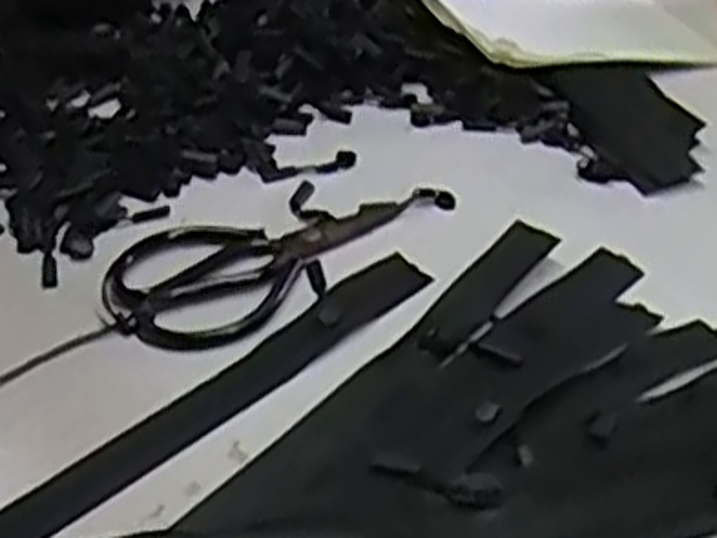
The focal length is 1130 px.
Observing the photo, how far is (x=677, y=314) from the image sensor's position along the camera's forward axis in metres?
0.616

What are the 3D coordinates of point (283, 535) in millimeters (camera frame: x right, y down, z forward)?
(-33, 117, 494)

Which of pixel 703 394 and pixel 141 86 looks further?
pixel 141 86

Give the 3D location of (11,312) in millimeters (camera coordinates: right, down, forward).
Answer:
(-193, 24, 620)

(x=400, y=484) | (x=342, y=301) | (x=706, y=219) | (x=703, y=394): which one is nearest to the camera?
(x=400, y=484)

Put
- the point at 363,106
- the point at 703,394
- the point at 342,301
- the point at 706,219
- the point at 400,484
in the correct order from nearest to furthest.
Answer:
1. the point at 400,484
2. the point at 703,394
3. the point at 342,301
4. the point at 706,219
5. the point at 363,106

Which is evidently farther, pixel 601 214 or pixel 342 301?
pixel 601 214

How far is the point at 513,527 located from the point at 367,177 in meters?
0.301

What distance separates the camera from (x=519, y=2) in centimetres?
87.4

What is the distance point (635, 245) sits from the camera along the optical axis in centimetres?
67.3

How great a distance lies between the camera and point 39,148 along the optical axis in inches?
29.38

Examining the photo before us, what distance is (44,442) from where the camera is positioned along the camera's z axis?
54.5 cm

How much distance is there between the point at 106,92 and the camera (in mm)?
815

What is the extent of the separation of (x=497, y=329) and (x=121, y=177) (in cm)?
26.6

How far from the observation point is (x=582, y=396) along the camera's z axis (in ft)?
1.847

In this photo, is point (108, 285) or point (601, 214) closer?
point (108, 285)

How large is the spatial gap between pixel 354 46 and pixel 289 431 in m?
0.353

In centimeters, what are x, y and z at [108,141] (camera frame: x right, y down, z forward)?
(-16.7, -8.5, 74.9)

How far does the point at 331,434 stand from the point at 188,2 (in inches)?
20.03

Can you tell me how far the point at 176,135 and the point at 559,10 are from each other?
31.3 centimetres

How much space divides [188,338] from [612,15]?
0.440m

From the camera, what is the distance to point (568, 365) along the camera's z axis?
57.8 cm

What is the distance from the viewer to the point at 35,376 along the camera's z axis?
0.585 metres
